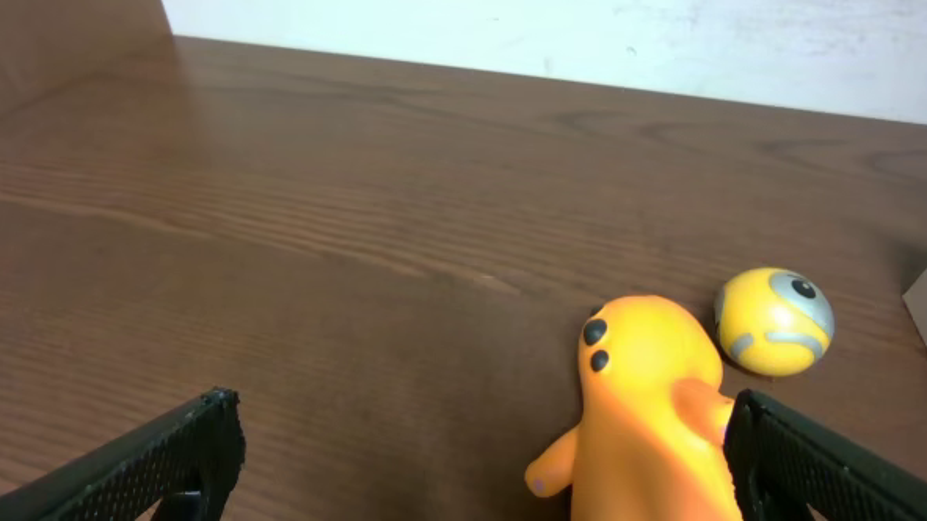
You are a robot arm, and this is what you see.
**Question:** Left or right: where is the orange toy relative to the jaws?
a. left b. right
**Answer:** b.

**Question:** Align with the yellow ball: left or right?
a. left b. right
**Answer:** b.

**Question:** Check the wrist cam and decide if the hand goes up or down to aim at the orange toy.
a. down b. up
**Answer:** a.

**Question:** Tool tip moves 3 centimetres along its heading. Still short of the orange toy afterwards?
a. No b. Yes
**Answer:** b.

